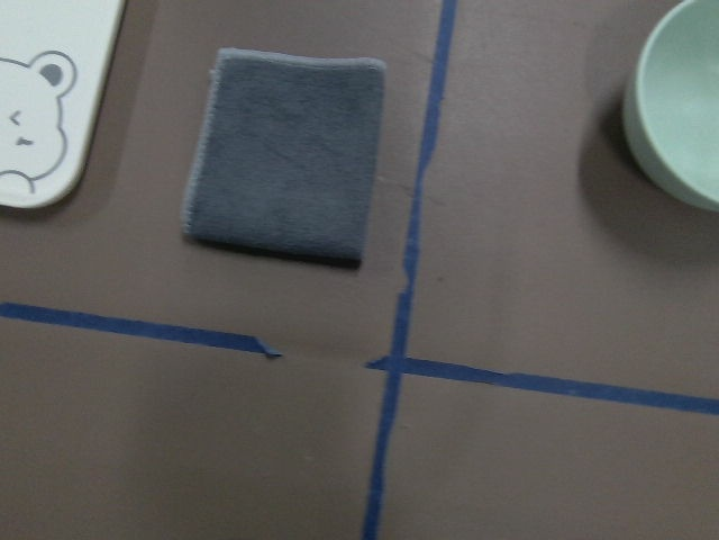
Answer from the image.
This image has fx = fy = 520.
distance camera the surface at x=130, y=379 32.9 cm
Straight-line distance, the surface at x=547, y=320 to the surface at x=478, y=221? 7.8 cm
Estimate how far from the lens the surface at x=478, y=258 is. 33.9 cm
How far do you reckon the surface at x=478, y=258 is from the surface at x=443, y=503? 15.5 cm
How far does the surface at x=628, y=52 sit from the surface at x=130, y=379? 39.6 cm
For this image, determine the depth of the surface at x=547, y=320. 33.5 cm
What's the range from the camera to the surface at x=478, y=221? 34.2 cm
